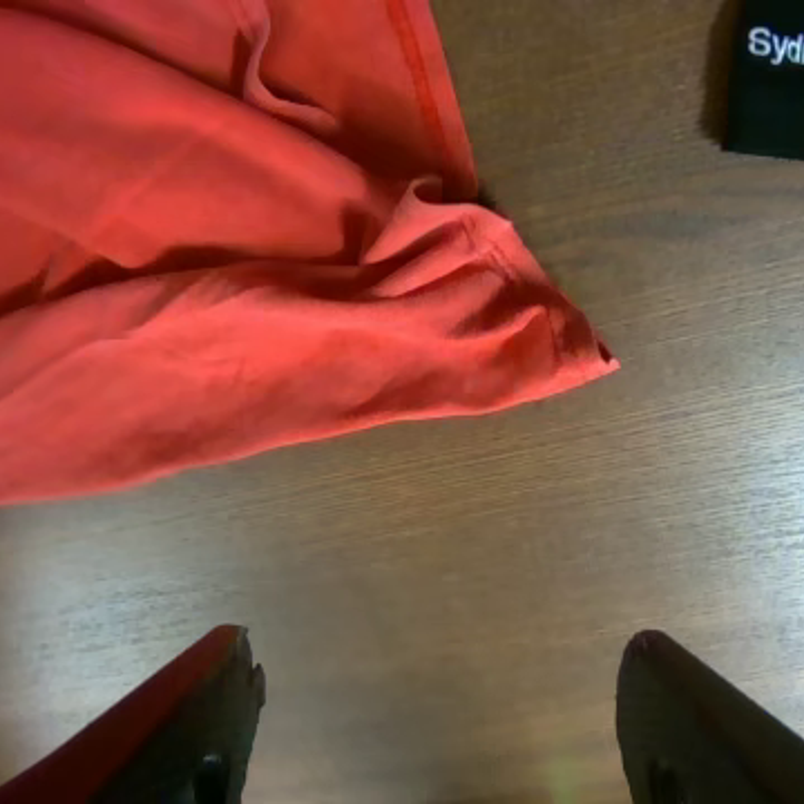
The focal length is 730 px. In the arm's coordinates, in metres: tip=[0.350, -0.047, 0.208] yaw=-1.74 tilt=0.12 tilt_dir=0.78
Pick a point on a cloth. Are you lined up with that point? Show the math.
Cloth: pixel (121, 260)
Spot straight below the gripper: (488, 308)
Error right in the picture: about -0.153 m
Error up in the picture: about 0.015 m
Picture right, in the arm's axes = (cos(yaw), sin(yaw)) = (cos(-1.74), sin(-1.74)) = (-0.168, -0.986)
Picture up, in the arm's axes = (-sin(yaw), cos(yaw)) = (0.986, -0.168)
Move = error right * picture right + error up * picture up = -0.153 * (-0.168, -0.986) + 0.015 * (0.986, -0.168) = (0.040, 0.148) m
Target = tip + move = (0.350, -0.047) + (0.040, 0.148) = (0.390, 0.101) m
Distance to move = sqrt(0.040^2 + 0.148^2) = 0.153 m
Lined up (within 0.02 m)? 0.153 >= 0.02, so no
